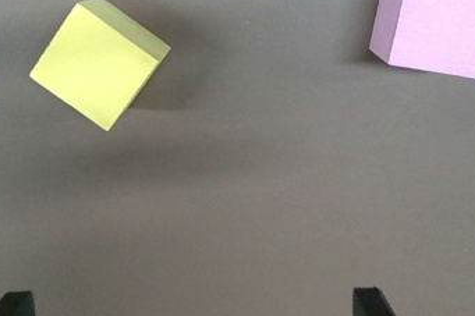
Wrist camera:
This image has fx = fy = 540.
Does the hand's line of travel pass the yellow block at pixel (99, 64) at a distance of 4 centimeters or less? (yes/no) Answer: No
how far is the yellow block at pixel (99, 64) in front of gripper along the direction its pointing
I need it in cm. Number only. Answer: 19.1
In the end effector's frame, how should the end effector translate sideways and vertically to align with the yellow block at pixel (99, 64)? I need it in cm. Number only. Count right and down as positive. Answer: (-7.2, -6.1)
